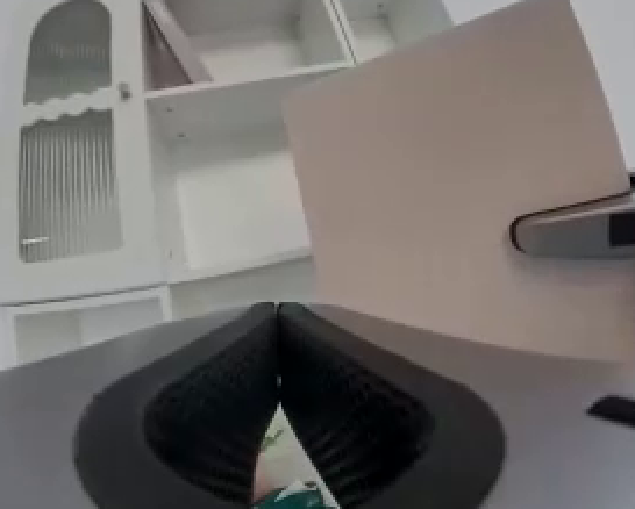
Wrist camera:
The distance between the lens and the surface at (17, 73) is 44.6 centimeters.
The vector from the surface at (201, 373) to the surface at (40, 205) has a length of 56.4 centimeters.
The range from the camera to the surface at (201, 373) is 8.2 centimeters.
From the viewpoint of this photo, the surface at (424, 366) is 8.1 centimeters away.
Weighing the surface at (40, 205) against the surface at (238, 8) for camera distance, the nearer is the surface at (40, 205).
